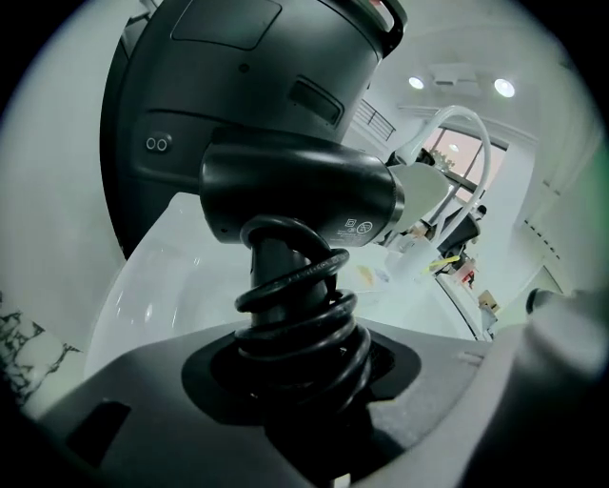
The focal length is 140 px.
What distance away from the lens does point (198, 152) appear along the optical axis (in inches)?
7.92

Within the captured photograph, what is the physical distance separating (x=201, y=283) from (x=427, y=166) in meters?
0.59

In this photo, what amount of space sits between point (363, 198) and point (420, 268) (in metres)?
0.31

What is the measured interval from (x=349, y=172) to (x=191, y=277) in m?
0.15

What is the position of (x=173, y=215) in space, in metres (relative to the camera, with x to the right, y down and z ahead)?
(-0.160, -0.035, 0.138)

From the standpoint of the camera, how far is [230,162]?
0.07 metres

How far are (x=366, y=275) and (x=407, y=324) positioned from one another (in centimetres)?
13.6

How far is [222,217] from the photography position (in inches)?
3.00

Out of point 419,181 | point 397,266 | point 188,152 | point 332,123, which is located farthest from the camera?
point 419,181

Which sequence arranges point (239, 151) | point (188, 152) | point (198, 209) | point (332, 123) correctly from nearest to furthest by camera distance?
point (239, 151), point (198, 209), point (188, 152), point (332, 123)

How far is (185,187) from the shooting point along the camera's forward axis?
0.23 metres

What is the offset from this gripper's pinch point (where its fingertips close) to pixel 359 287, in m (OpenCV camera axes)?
(0.088, 0.023, 0.128)

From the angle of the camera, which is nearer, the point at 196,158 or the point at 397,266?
the point at 196,158

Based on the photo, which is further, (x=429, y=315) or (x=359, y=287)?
(x=429, y=315)

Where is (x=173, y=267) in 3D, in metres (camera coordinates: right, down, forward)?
(-0.123, 0.022, 0.107)

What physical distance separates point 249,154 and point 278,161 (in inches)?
0.62

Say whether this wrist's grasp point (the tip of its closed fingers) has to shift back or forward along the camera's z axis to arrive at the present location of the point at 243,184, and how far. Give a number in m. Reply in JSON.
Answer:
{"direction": "back", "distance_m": 0.042}

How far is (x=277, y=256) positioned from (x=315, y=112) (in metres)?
0.31

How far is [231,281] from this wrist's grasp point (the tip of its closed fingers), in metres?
0.09

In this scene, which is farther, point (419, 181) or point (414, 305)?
point (419, 181)

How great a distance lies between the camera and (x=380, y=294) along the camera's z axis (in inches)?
10.19

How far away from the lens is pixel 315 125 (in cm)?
24.4

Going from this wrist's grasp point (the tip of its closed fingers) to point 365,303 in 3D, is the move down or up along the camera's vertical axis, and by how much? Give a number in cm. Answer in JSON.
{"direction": "down", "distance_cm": 4.8}

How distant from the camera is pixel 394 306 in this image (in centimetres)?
25.6

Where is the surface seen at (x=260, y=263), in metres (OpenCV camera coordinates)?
(-0.024, 0.010, 0.074)

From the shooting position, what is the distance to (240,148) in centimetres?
6.5

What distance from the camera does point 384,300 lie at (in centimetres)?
25.4
